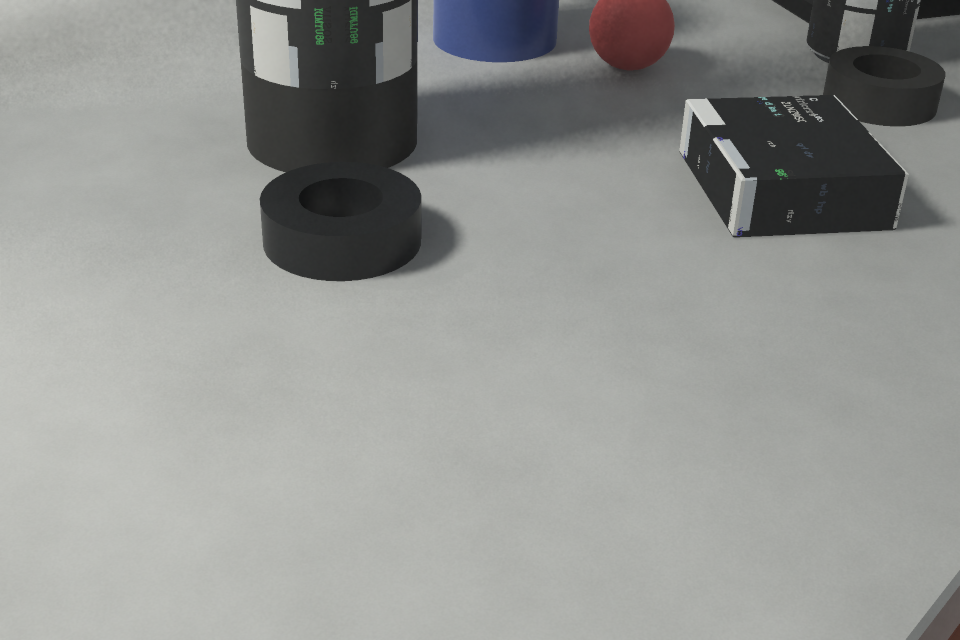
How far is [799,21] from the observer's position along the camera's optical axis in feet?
2.382

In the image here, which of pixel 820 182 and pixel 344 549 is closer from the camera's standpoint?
pixel 344 549

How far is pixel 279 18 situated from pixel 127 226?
4.01 inches

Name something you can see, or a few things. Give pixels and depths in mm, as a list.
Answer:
- ball (631, 32): 628 mm

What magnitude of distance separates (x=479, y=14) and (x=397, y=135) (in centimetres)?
12.7

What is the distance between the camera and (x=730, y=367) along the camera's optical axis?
435 mm

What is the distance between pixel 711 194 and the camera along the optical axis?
53.3 centimetres

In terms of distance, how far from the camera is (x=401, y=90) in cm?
54.2

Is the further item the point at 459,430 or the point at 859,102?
the point at 859,102

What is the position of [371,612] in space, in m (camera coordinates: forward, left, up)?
(0.335, 0.028, -0.076)

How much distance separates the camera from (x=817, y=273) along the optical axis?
0.489m

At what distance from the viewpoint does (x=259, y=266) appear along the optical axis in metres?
0.481

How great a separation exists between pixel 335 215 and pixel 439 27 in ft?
0.642

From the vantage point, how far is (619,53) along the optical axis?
0.636 meters

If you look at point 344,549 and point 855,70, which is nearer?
point 344,549

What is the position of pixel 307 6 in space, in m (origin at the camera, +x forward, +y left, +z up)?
(0.504, 0.068, 0.123)

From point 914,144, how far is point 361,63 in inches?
10.17

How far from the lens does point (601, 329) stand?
452 millimetres
